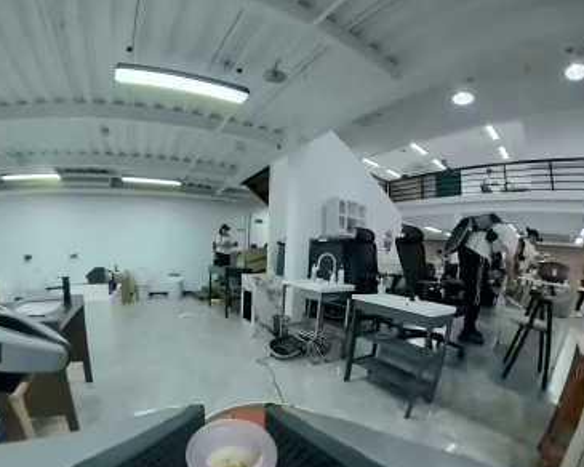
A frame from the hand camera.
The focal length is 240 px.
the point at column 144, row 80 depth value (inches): 66.6
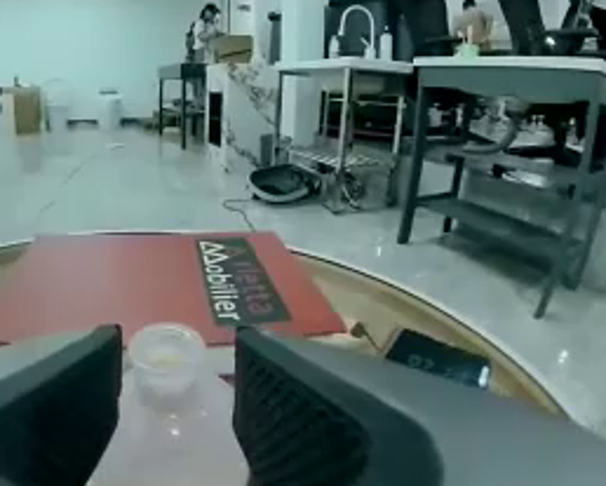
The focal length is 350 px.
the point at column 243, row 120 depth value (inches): 94.8
